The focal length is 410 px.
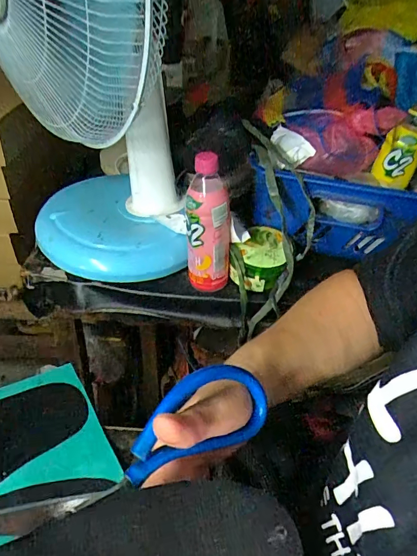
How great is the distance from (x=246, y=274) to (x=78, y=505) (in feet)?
1.460

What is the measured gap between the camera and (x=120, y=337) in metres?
1.025

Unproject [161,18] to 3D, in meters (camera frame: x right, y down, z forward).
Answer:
(-0.042, -0.232, 0.362)

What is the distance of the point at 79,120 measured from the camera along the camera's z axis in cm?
50.1

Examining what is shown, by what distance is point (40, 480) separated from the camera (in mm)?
310

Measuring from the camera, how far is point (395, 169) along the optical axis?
1.988 ft

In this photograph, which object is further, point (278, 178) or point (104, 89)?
point (278, 178)

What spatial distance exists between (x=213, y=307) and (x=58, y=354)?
64.3 cm

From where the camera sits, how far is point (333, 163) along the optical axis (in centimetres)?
60.7

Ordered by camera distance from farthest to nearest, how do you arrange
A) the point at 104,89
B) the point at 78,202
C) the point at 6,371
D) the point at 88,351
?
1. the point at 6,371
2. the point at 88,351
3. the point at 78,202
4. the point at 104,89

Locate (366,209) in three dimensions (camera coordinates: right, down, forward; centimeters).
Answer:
(22.4, -9.8, 57.8)

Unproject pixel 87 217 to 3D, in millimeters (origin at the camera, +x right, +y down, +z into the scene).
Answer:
(-196, -98, 660)

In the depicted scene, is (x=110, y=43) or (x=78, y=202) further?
(x=78, y=202)

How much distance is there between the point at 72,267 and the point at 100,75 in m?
0.312

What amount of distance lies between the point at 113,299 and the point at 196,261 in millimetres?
146

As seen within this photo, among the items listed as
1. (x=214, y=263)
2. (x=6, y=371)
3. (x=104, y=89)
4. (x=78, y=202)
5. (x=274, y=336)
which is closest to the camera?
(x=274, y=336)

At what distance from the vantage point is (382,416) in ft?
0.805

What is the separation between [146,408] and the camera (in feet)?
3.672

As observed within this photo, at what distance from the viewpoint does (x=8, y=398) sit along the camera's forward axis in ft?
1.210

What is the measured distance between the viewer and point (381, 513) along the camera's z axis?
0.235m

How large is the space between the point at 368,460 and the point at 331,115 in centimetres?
49.9

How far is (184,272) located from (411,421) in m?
0.476

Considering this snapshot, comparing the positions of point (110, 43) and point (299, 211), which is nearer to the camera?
point (110, 43)
